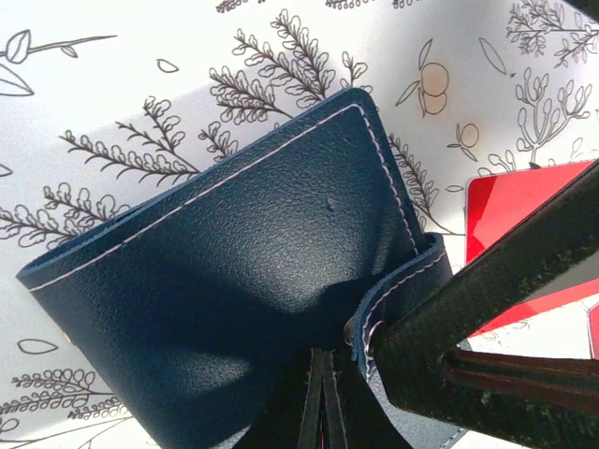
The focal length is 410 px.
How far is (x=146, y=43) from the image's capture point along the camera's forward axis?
0.268 feet

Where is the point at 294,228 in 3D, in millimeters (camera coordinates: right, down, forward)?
(-1, 1, 83)

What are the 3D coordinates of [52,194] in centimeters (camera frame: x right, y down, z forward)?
(-4.9, -0.6, 8.2)

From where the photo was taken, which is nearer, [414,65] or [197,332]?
[197,332]

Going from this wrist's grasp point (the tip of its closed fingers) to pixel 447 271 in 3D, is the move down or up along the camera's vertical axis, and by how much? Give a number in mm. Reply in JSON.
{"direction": "up", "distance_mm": 22}

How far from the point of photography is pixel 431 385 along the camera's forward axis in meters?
0.082

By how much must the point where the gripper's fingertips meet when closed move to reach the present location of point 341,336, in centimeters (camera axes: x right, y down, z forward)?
(0.4, -0.8, -0.1)

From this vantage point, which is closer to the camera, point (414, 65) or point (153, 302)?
point (153, 302)

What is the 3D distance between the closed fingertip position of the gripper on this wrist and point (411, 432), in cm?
4.0

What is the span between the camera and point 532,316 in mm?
144

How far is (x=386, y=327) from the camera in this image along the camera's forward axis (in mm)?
94

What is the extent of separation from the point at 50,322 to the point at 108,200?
0.028 meters

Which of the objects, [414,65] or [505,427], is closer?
[505,427]

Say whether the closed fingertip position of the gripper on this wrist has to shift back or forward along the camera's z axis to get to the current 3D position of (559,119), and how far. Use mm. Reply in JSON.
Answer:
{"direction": "forward", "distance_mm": 33}

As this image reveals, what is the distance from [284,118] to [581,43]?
0.341 ft

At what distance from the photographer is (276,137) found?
7.9 centimetres

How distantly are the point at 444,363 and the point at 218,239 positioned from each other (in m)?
0.053

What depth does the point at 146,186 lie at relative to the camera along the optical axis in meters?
0.088

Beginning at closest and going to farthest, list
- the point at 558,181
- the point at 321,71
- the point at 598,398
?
the point at 598,398, the point at 321,71, the point at 558,181

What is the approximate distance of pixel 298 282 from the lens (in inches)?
3.41

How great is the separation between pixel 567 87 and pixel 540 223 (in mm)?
88

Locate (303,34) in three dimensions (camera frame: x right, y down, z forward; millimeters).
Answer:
(1, -44, 92)

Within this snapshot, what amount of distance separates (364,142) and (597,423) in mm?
64

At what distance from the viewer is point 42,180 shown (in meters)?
0.080

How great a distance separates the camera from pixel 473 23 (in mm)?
108

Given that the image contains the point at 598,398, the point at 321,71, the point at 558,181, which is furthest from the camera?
the point at 558,181

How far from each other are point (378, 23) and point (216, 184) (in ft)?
0.193
